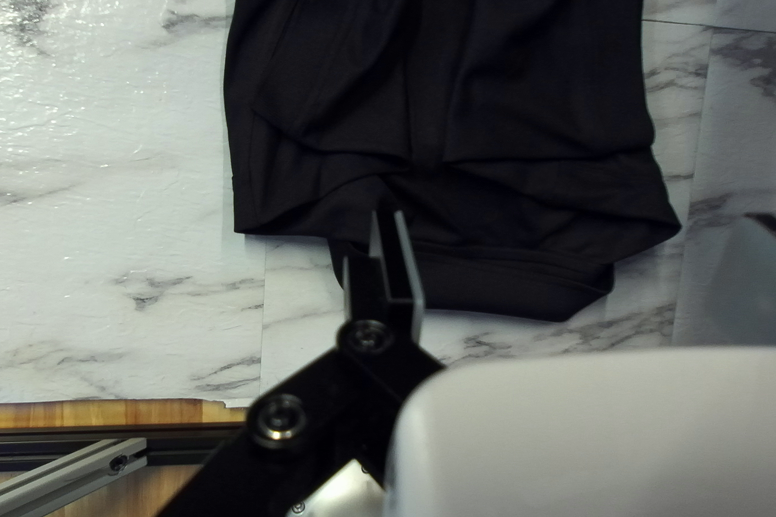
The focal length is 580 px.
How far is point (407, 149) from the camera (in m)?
0.370
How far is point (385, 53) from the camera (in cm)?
35.7
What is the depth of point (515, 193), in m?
0.383
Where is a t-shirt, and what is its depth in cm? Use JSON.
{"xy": [456, 122], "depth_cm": 36.8}
